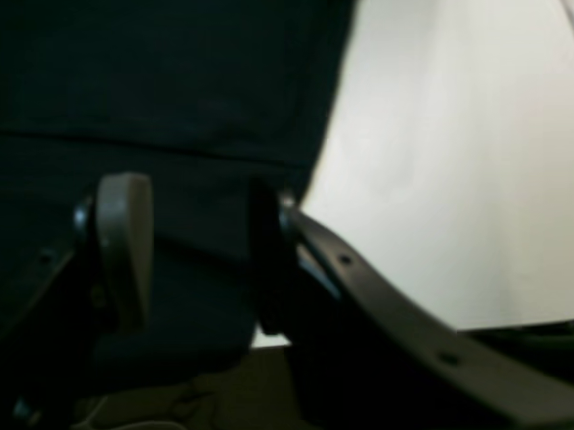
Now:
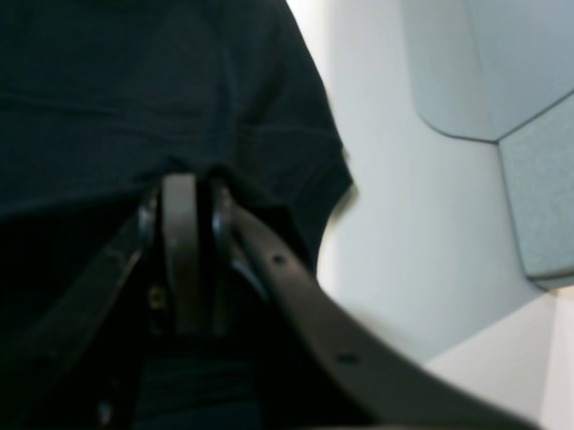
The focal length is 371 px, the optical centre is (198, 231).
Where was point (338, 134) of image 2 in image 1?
out of view
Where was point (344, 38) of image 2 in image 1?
out of view
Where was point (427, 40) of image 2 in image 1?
out of view
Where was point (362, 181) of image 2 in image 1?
out of view
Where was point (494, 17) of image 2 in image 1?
out of view
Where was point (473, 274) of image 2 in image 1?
out of view
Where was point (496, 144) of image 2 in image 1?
out of view
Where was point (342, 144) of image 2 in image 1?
out of view
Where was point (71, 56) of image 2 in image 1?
out of view
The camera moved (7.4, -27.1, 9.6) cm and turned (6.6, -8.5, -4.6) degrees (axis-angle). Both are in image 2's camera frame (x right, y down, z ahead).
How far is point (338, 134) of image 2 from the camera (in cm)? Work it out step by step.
Same point in image 1: out of view, so can't triangulate
Depth: about 25.0 cm
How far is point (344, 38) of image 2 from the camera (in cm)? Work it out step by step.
Same point in image 1: out of view, so can't triangulate
Depth: about 28.4 cm
